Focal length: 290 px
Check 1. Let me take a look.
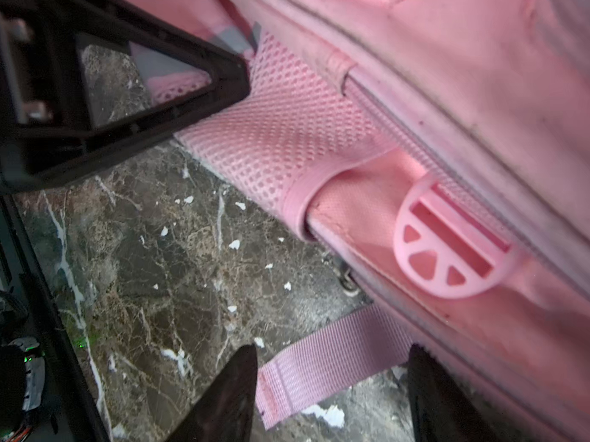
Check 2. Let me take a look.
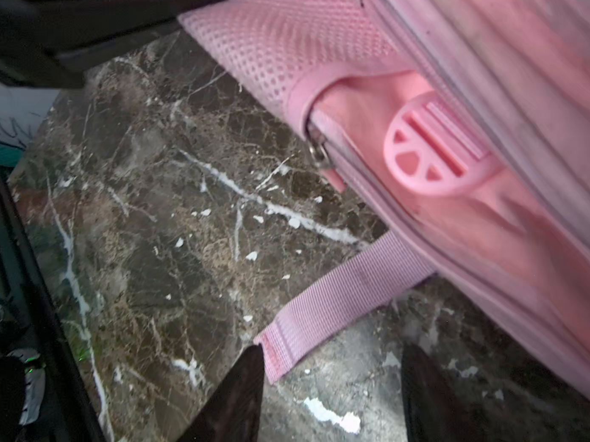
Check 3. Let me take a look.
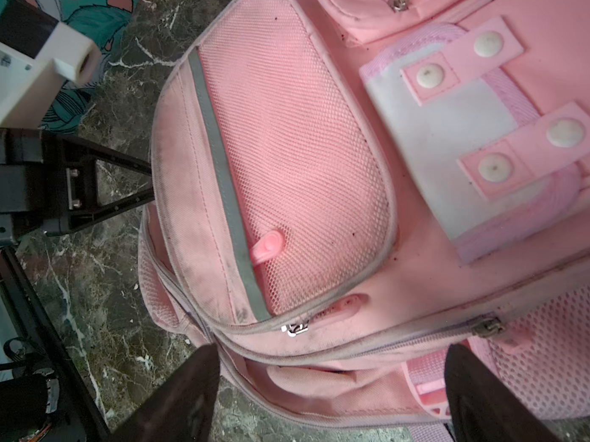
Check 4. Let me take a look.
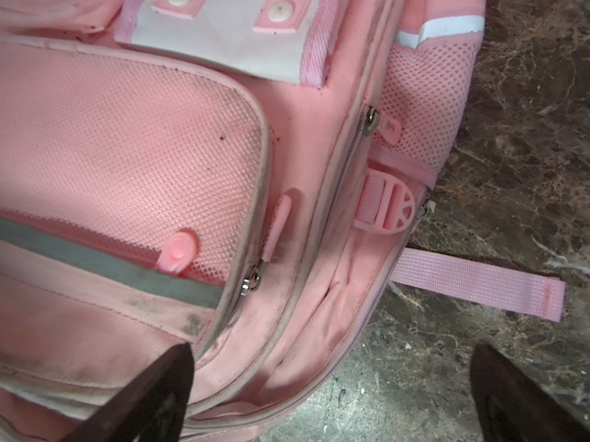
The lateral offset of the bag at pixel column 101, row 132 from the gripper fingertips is 0.110 m left.
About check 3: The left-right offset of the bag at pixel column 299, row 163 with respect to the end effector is 0.015 m left.
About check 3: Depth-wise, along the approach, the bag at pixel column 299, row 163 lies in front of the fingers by 0.096 m.
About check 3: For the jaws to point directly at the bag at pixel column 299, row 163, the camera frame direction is up.
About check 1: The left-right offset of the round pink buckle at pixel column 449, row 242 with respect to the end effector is 0.036 m right.
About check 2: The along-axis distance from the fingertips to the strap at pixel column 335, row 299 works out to 0.054 m.
